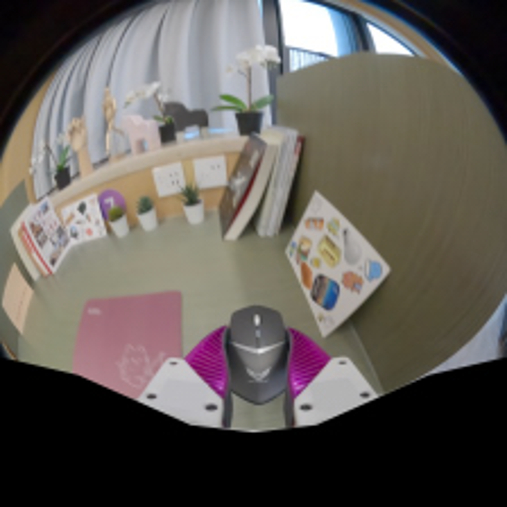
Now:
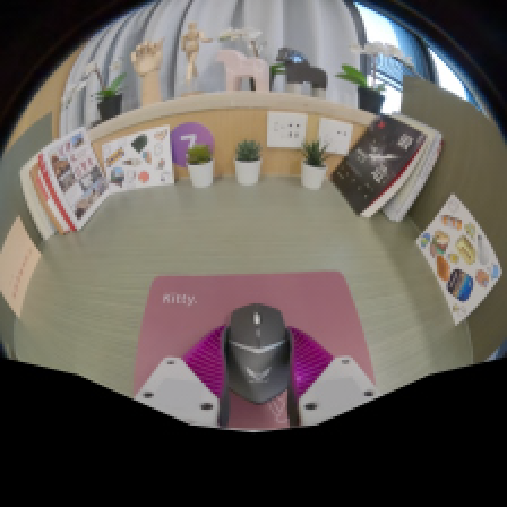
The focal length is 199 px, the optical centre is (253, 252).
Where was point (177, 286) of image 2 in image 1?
[94, 304]
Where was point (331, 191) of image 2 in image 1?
[213, 221]
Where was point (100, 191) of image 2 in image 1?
[64, 244]
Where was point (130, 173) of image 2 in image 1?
[80, 229]
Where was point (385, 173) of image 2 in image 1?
[238, 196]
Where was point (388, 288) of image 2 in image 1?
[219, 300]
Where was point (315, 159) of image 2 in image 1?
[191, 199]
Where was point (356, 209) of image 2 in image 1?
[222, 235]
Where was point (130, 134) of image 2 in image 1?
[75, 202]
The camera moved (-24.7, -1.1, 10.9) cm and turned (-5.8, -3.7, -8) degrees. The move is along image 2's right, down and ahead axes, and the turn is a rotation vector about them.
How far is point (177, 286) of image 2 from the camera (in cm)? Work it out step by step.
In image 1: (94, 304)
Lens distortion: too large to triangulate
Depth by eye ≈ 24.1 cm
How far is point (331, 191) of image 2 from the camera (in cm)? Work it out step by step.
In image 1: (213, 221)
Lens distortion: too large to triangulate
Depth by eye ≈ 42.5 cm
